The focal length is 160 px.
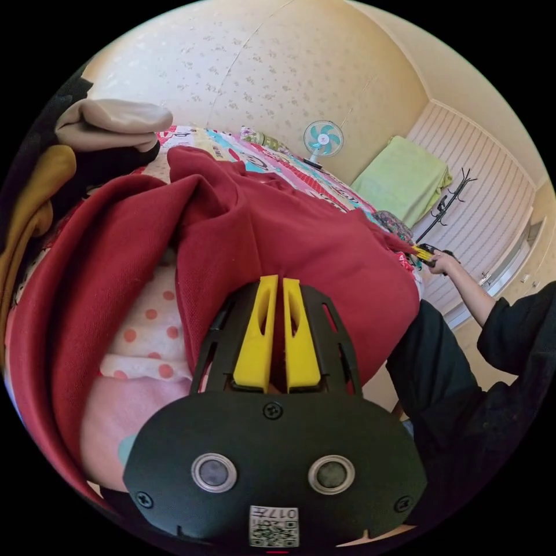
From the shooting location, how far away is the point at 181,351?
88 millimetres

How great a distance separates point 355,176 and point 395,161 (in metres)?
0.723

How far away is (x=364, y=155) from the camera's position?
5.976 feet

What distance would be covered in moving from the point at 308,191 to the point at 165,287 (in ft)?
2.100

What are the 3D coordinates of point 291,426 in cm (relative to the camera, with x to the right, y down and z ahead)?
(0.4, 4.7, 4.1)

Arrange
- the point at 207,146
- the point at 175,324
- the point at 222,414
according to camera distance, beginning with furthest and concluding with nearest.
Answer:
the point at 207,146 > the point at 175,324 > the point at 222,414

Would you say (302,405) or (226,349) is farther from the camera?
(226,349)

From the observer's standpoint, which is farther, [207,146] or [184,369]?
[207,146]

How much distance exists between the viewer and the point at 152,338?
82 mm

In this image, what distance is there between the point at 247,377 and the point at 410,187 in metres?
2.777

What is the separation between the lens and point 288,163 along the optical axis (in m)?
0.946

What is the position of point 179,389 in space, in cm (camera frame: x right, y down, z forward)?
(-6.1, 6.4, 7.5)

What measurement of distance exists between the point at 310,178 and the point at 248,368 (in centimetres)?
93.4

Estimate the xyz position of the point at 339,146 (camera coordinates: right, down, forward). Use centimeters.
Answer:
(59.2, -139.2, 124.4)

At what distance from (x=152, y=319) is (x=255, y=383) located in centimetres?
8.3

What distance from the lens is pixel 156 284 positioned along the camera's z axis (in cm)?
10.4

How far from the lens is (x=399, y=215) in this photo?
1803 mm

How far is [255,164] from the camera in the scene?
52.9 cm

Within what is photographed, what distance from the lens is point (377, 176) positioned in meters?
1.918

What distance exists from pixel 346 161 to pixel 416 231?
4.966 feet

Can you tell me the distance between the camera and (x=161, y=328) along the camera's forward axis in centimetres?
8.9

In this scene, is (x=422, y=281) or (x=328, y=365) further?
(x=422, y=281)

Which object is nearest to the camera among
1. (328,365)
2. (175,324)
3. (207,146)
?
(328,365)
